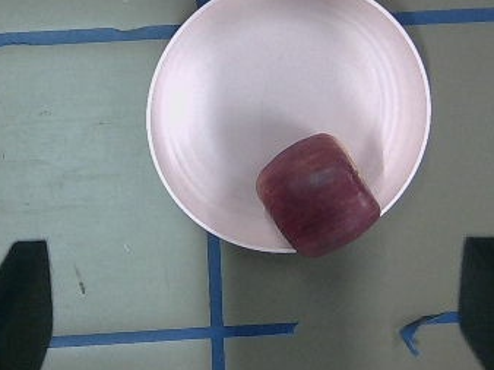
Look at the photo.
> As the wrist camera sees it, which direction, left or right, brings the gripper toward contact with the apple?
Right.
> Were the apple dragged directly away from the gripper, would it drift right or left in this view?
Right.
